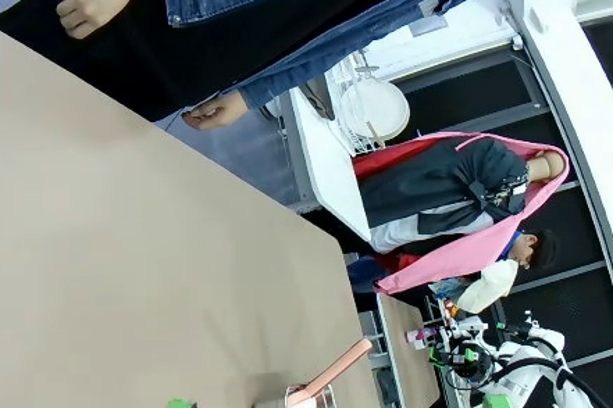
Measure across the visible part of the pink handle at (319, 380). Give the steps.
Physical span ~ 13.6 cm
Edge pixels: (288, 405), (370, 342)
Span in pixels = sqrt((370 - 288)**2 + (405 - 342)**2) = 103 px
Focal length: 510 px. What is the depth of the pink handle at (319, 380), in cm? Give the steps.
Depth = focal length * physical span / span in pixels = 510 * 13.6 / 103 = 67.3 cm
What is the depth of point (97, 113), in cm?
48.6
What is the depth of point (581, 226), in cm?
462.7
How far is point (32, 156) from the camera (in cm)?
38.1
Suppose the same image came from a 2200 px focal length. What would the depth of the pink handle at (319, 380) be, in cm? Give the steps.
Depth = focal length * physical span / span in pixels = 2200 * 13.6 / 103 = 290.5 cm
